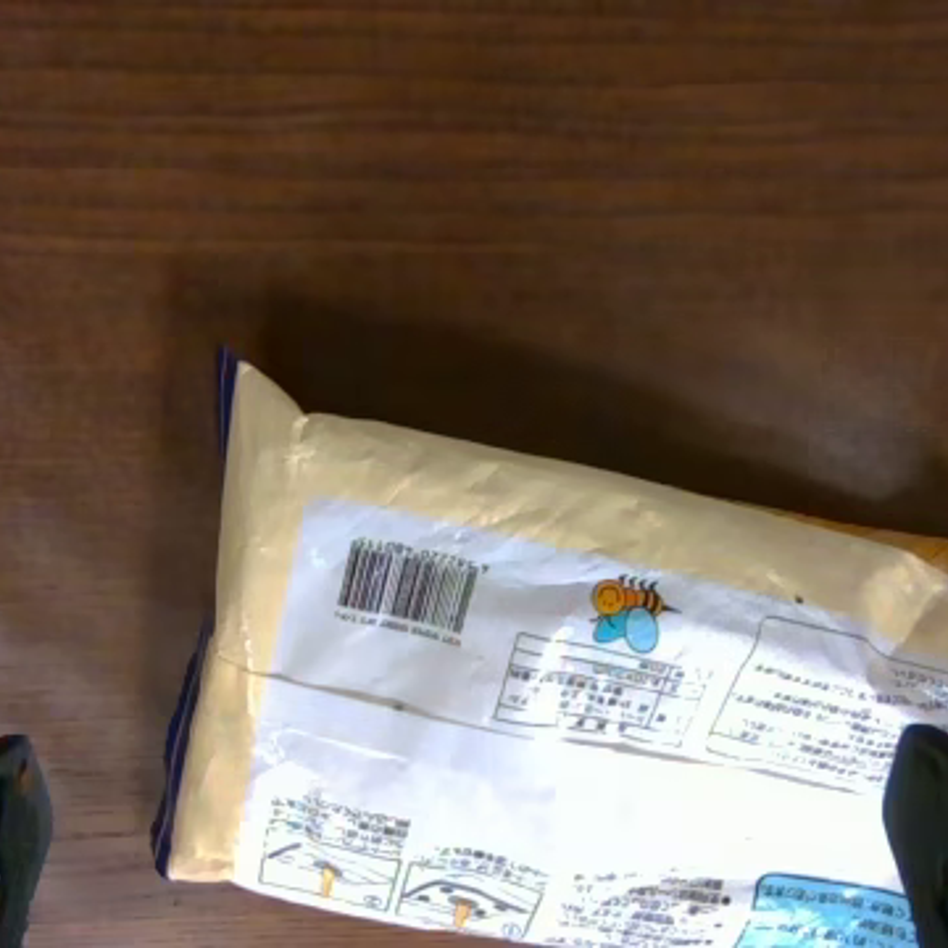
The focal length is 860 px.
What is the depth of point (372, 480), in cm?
16.1
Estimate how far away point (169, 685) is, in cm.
21.0
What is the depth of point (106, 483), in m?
0.19
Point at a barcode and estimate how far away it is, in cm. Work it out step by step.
Location: (409, 583)
Opposite edges: (347, 570), (470, 597)
Size in pixels = sqrt((470 - 347)^2 + (597 - 570)^2) = 126 px
Real size ≈ 2.4 cm
Distance from the camera = focal length * real size / size in pixels = 860 * 2.4 / 126 = 16.4 cm
